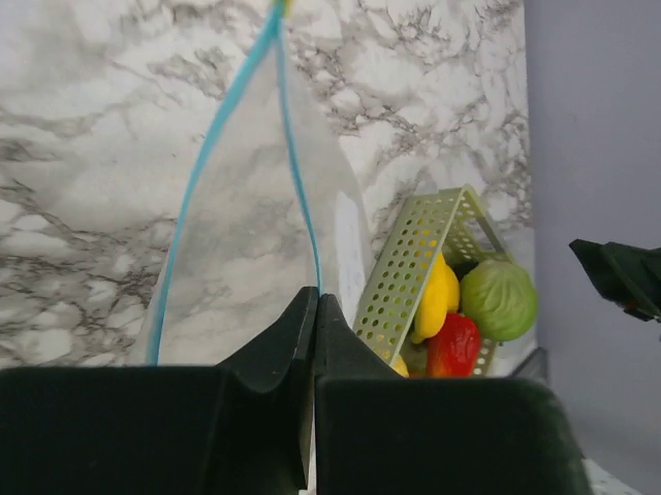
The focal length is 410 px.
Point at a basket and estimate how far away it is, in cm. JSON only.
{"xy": [448, 221], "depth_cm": 44.4}
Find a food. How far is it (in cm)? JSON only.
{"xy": [499, 294], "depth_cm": 46.2}
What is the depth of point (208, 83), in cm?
33.0
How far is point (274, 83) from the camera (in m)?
0.373
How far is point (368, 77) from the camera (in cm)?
46.0
